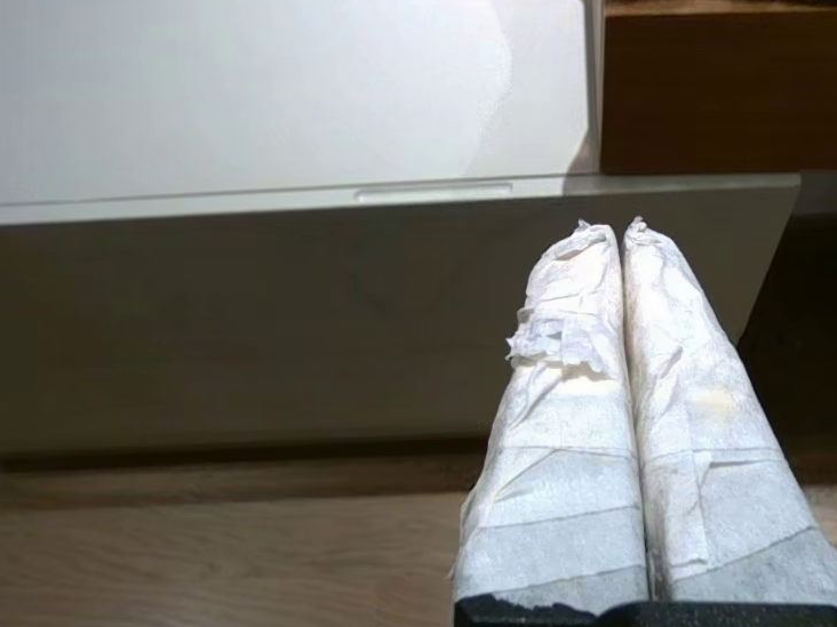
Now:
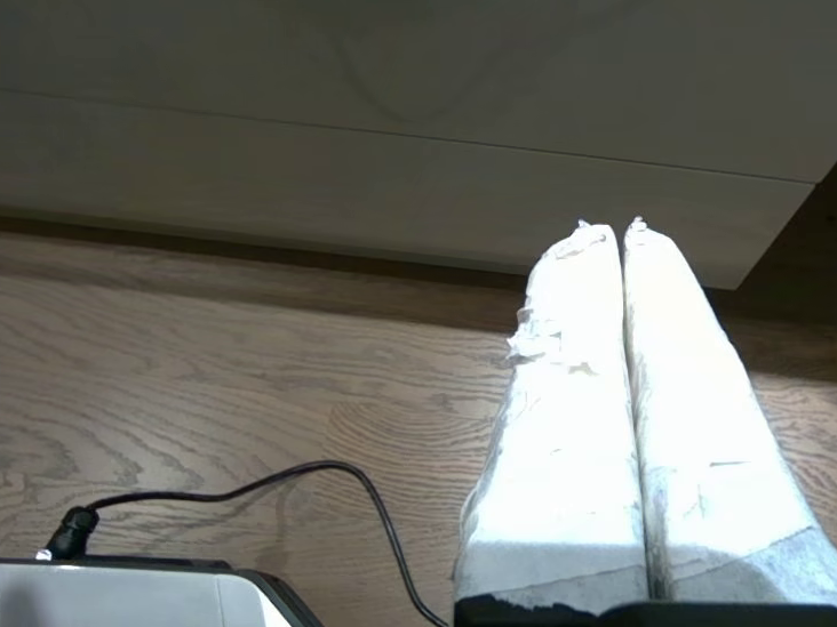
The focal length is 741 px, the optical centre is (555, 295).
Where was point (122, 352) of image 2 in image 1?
[188, 561]
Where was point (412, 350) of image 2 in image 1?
[439, 518]
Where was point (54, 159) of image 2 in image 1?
[129, 407]
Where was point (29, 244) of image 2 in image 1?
[98, 478]
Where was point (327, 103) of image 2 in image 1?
[351, 337]
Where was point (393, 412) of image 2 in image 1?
[431, 577]
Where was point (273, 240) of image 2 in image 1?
[309, 441]
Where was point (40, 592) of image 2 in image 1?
out of view
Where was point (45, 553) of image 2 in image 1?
out of view
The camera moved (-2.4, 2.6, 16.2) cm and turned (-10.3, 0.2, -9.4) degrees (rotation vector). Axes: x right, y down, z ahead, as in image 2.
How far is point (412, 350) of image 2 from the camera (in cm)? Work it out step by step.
In image 1: (439, 518)
Lens distortion: small
Without the rotation = (439, 518) rotated by (10.3, -0.2, 9.4) degrees = (417, 358)
Disparity in y = 358 − 350 = 8 px, too small to triangulate
Depth ≈ 91.1 cm
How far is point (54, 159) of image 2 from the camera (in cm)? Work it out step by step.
In image 1: (129, 407)
Lens distortion: small
Without the rotation = (129, 407) rotated by (10.3, -0.2, 9.4) degrees = (125, 203)
Disparity in x = 125 − 54 = 71 px
Pixels from centre = 125 − 555 = -430 px
Depth = (focal length × move right − pixels from centre × move ahead) ÷ disparity = (741 × (-2.4) − (-430) × 16.2) ÷ 71 = (-1778.4 − (-6966)) ÷ 71 = 5187.6 ÷ 71 = 73.1 cm
